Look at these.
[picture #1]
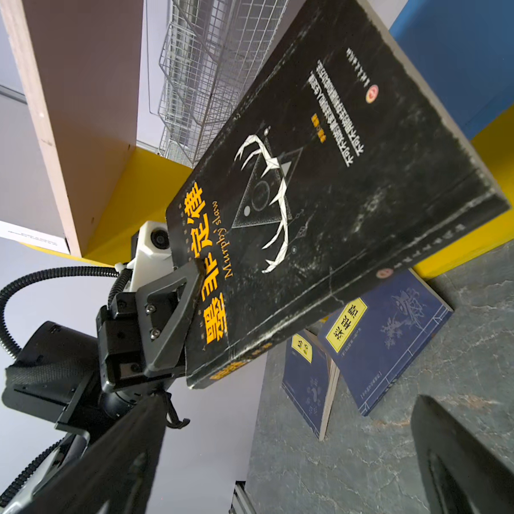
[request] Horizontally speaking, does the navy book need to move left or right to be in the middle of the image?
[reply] left
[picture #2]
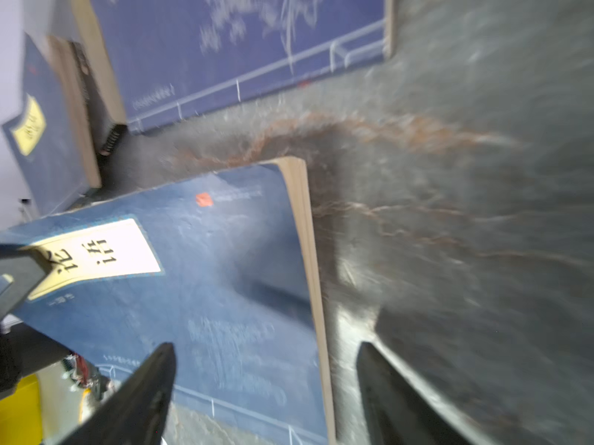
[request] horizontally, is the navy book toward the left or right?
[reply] left
